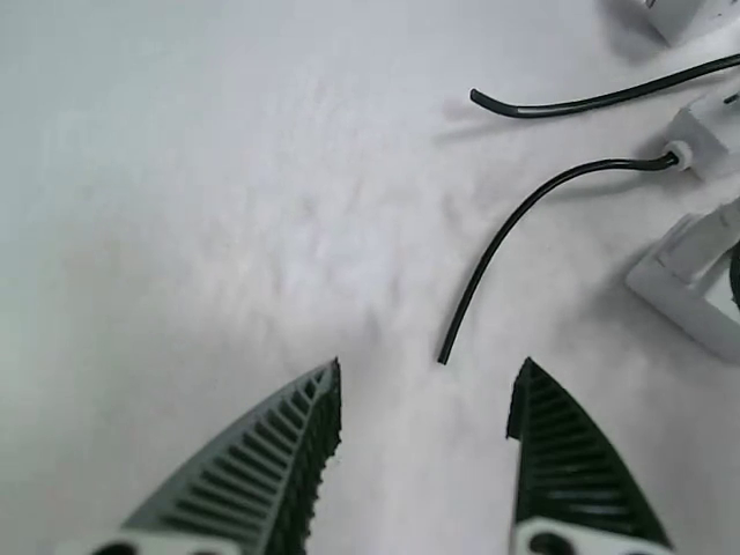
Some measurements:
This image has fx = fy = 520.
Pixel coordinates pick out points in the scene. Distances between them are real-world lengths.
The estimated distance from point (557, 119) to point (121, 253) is seventeen centimetres.
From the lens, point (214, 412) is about seventeen centimetres away.
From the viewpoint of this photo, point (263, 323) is eighteen centimetres away.
